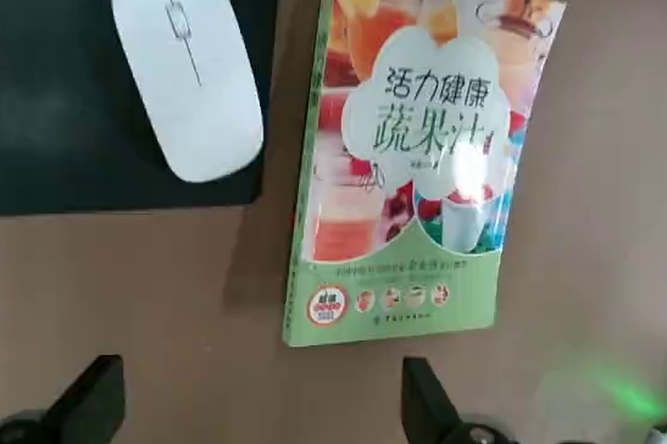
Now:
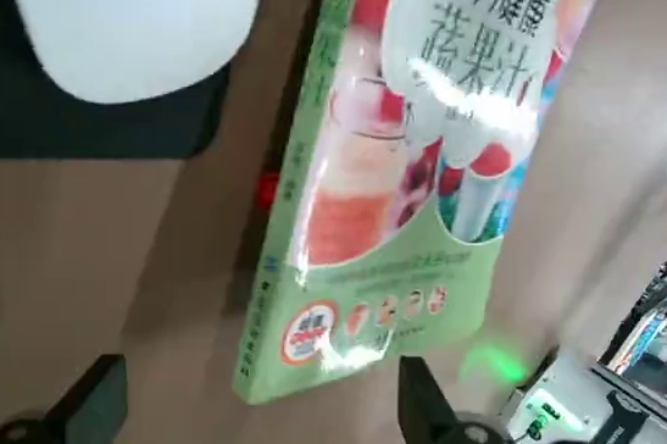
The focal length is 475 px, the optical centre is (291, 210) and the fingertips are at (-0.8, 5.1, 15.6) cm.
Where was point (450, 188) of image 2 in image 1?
[431, 214]
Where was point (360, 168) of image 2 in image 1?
[343, 204]
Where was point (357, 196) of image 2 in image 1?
[346, 221]
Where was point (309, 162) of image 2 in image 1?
[307, 202]
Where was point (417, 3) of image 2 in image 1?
[364, 109]
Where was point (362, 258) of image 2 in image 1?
[359, 259]
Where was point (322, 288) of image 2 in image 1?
[331, 277]
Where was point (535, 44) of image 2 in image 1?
[486, 111]
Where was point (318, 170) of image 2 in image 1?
[315, 206]
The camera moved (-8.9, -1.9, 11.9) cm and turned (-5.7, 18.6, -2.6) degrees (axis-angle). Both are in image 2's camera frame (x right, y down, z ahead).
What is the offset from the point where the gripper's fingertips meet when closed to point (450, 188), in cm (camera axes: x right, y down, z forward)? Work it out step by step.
In image 1: (431, 214)
Lens distortion: small
With the camera's turn undone = (431, 214) rotated by (5.7, -18.6, 2.6) degrees = (274, 170)
Shift in x = 274 - 450 = -176 px
Pixels from centre = 274 - 291 = -17 px
Depth = (focal length * move right - pixels from centre * move ahead) / shift = (475 * (-8.9) - (-17) * 11.9) / (-176) = (-4227.5 - (-202.3)) / (-176) = -4025.2 / (-176) = 22.9 cm
Right of the camera = (x - centre x) * depth / focal length = (450 - 291) * 22.9 / 475 = 7.7 cm
Down from the camera = (y - centre y) * depth / focal length = (188 - 210) * 22.9 / 475 = -1.1 cm
Offset = (right, down, depth) - fingertips = (7.7, -1.1, 22.9) - (-0.8, 5.1, 15.6) = (8.5, -6.2, 7.3) cm
Between the fingers? no
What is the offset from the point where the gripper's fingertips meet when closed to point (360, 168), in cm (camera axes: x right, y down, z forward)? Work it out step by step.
In image 1: (343, 204)
Lens distortion: small
With the camera's turn undone = (343, 204) rotated by (5.7, -18.6, 2.6) degrees = (188, 154)
Shift in x = 188 - 360 = -172 px
Pixels from centre = 188 - 291 = -103 px
Depth = (focal length * move right - pixels from centre * move ahead) / shift = (475 * (-8.9) - (-103) * 11.9) / (-172) = (-4227.5 - (-1225.7)) / (-172) = -3001.8 / (-172) = 17.5 cm
Right of the camera = (x - centre x) * depth / focal length = (360 - 291) * 17.5 / 475 = 2.5 cm
Down from the camera = (y - centre y) * depth / focal length = (168 - 210) * 17.5 / 475 = -1.5 cm
Offset = (right, down, depth) - fingertips = (2.5, -1.5, 17.5) - (-0.8, 5.1, 15.6) = (3.3, -6.6, 1.9) cm
Between the fingers? no
